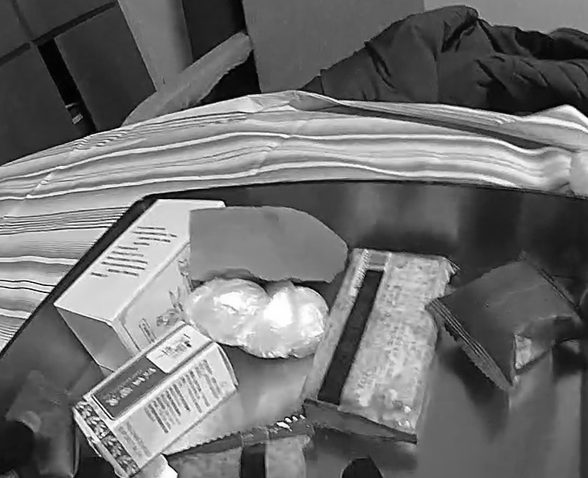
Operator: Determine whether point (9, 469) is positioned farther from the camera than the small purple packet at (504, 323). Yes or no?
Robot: No
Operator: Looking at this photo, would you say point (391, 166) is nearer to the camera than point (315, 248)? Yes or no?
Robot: No
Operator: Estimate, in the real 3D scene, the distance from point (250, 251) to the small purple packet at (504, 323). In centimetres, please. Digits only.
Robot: 11.5
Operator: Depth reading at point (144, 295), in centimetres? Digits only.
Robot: 22.3
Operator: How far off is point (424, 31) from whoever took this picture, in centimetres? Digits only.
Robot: 53.2
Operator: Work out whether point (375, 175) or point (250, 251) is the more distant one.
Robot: point (375, 175)
